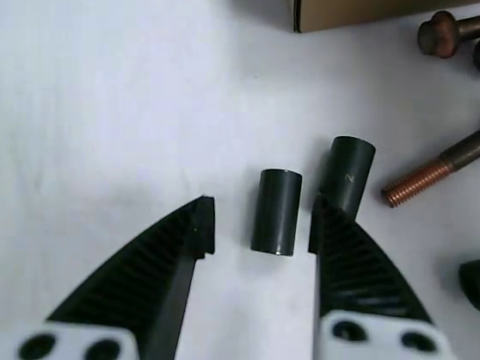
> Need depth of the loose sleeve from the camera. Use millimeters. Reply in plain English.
The loose sleeve is at a depth of 155 millimeters.
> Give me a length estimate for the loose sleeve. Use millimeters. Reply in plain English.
The length of the loose sleeve is about 33 millimeters.
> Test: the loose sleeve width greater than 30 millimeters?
nope
